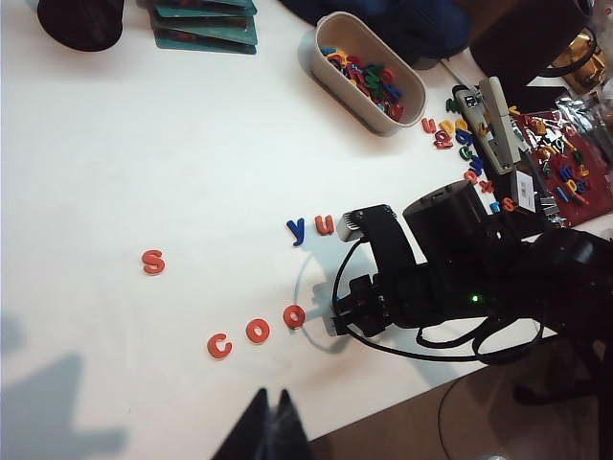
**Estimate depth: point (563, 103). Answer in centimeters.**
About 87.3 centimeters

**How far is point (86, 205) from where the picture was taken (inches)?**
About 16.9 inches

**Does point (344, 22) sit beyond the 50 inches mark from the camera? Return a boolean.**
False

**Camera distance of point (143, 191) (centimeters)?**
About 46.0 centimeters

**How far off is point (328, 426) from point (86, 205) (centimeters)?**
About 33.6 centimeters

